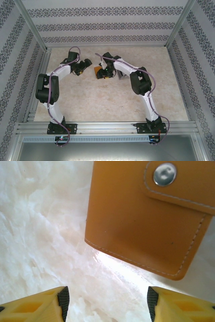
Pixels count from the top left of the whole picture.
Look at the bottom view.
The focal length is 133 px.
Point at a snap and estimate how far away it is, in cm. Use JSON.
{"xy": [164, 175], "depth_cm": 6.2}
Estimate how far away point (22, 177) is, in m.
0.148
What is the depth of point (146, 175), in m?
0.067
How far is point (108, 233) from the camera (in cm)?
8.8
